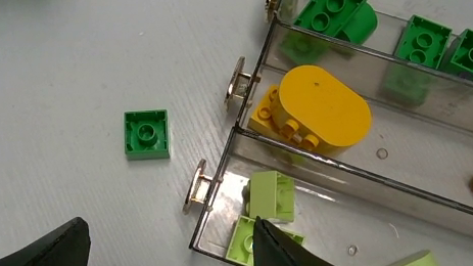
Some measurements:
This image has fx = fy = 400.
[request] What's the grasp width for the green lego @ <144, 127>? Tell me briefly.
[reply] Best guess: 1.3in.
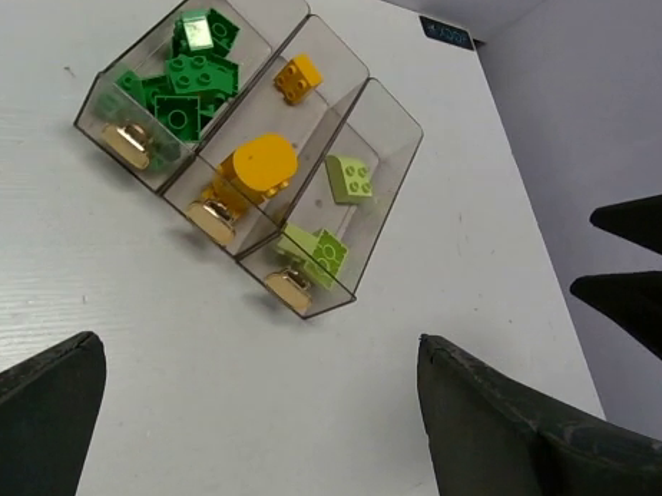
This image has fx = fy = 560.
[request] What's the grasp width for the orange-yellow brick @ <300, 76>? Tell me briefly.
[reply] Best guess: 1.6in.
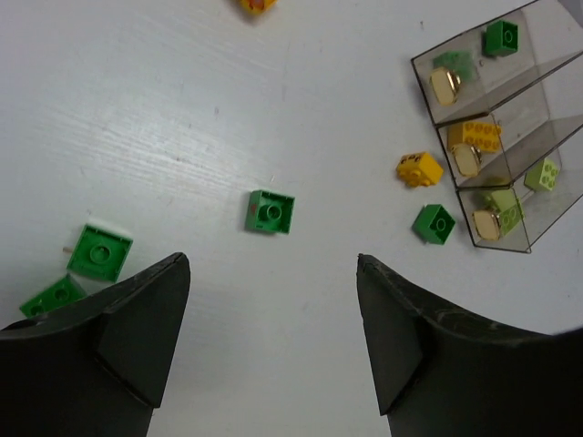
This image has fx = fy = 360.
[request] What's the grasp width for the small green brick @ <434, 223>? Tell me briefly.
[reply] Best guess: 1.6in.
